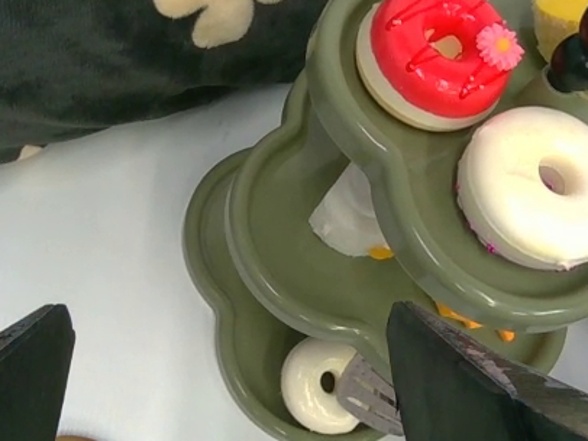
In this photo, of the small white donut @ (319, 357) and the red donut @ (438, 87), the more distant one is the small white donut.
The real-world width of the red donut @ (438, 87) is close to 0.06 metres.
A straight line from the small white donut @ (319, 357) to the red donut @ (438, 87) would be 0.25 metres long.
